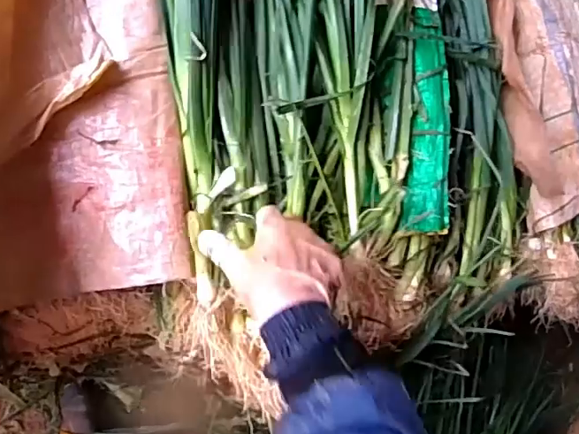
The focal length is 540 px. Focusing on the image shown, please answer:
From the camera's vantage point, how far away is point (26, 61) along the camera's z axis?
479 mm

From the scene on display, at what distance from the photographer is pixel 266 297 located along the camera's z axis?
15.50 inches

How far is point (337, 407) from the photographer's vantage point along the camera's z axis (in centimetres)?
32.9

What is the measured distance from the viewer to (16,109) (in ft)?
1.56

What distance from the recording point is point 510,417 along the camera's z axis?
3.089 feet

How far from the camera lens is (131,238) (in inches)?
20.10

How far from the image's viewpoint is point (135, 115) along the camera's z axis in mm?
516
